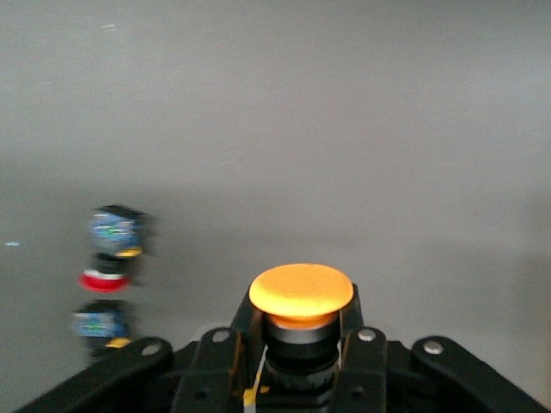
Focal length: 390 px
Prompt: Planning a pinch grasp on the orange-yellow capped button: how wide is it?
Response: Around 0.038 meters

